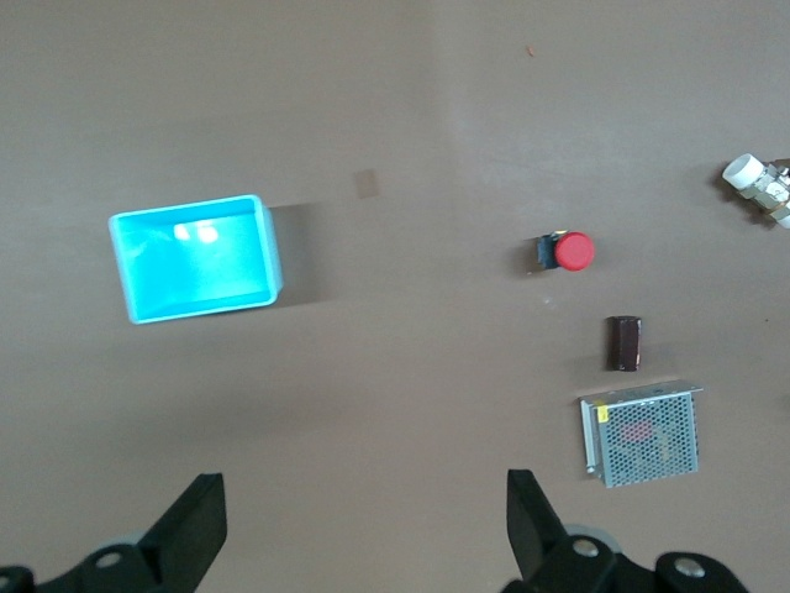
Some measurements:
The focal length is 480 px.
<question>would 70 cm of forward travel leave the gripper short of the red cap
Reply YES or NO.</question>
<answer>NO</answer>
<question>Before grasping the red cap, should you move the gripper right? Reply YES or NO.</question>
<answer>YES</answer>
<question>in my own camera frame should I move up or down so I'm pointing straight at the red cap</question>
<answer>up</answer>
